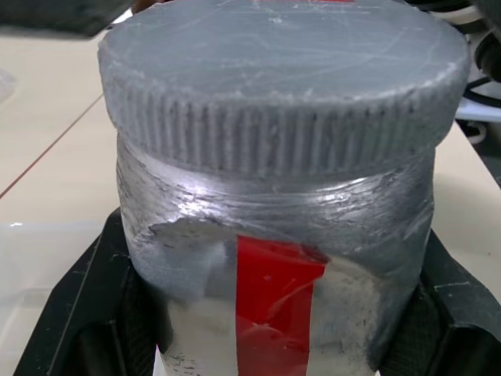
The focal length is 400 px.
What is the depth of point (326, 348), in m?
0.062
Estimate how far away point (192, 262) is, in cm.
5.7
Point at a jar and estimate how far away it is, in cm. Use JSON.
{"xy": [284, 308], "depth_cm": 5.7}
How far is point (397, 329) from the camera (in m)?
0.067
